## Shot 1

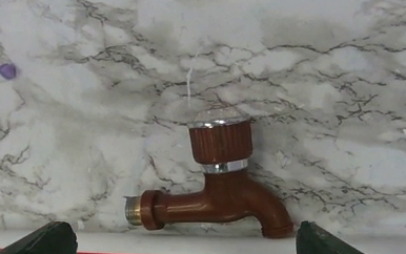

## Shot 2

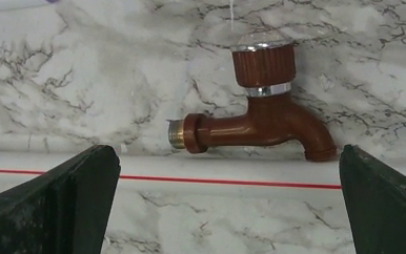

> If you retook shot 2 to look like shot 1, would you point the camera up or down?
up
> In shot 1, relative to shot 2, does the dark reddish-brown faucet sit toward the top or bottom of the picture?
bottom
